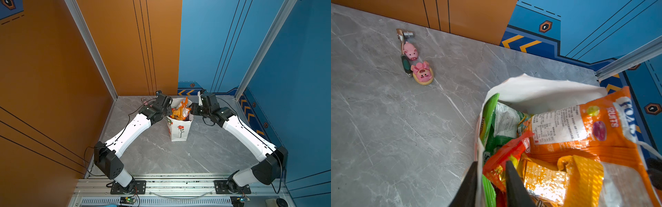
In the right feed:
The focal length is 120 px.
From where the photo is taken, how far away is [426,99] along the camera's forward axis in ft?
1.10

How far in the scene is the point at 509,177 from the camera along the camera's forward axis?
0.07 meters

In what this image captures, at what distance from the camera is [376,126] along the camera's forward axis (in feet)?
0.94

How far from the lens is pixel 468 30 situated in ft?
1.45

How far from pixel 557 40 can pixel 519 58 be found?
0.17m

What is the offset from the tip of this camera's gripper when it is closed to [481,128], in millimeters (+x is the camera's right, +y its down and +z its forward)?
(-12, -22, 37)

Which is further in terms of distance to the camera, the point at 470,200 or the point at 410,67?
the point at 410,67

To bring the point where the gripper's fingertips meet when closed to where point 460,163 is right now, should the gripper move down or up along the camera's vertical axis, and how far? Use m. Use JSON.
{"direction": "down", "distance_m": 0.103}

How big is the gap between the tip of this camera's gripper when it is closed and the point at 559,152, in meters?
0.10

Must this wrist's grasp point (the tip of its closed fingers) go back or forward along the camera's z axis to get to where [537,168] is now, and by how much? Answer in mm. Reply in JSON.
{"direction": "forward", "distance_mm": 39}

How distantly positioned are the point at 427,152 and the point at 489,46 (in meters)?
0.40

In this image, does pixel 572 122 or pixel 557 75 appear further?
pixel 557 75

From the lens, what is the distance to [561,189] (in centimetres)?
12.7

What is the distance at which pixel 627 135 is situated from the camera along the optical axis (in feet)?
0.38

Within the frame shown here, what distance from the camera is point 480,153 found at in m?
0.09

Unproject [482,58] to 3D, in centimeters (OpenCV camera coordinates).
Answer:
(-3.8, -14.9, 43.6)

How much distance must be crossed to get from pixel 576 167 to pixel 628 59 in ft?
2.35

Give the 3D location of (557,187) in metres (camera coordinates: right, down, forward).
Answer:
(0.072, 0.088, 0.128)

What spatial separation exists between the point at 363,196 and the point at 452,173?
179mm

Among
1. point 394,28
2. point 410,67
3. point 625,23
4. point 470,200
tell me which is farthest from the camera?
point 625,23

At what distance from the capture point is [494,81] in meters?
0.42

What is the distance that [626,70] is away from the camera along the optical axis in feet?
1.81

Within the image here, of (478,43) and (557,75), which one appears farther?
(557,75)

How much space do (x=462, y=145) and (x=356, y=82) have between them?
31.9cm

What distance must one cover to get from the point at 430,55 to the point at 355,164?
0.32 meters

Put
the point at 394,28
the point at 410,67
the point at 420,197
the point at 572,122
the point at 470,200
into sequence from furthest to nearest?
the point at 394,28 > the point at 410,67 > the point at 420,197 > the point at 572,122 > the point at 470,200

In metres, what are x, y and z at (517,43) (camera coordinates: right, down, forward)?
(0.106, -0.232, 0.491)
